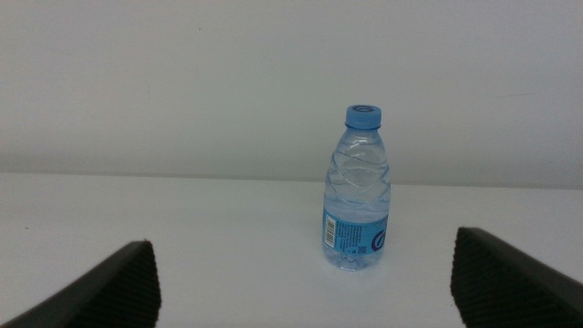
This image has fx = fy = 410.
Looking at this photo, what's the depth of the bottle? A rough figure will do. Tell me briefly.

Close to 15 inches.

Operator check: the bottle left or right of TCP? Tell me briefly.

Going by the photo, right.

